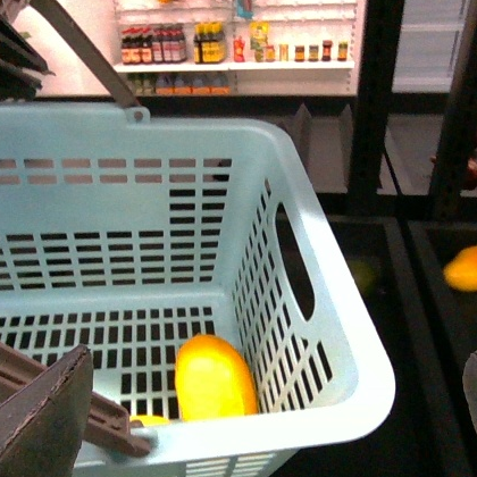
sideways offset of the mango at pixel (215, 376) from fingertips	2.9 cm left
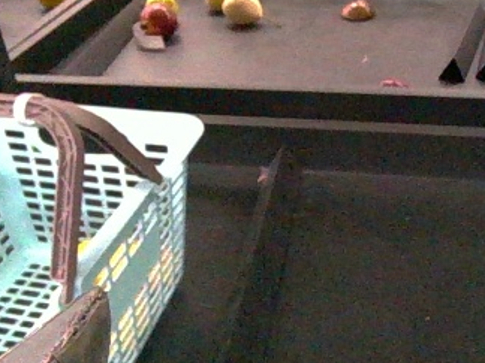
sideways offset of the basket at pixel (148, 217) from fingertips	14.4 cm left
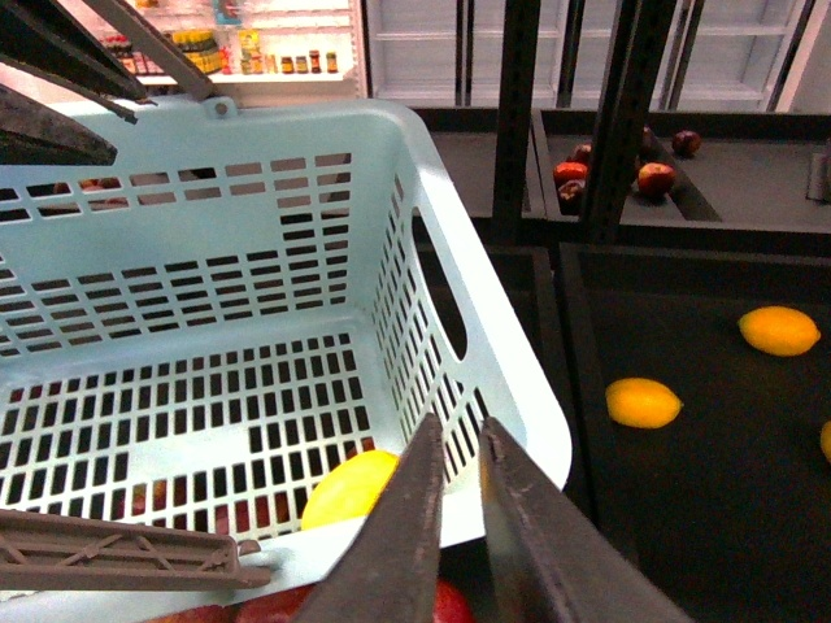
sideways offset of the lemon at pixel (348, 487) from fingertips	5.0 cm left
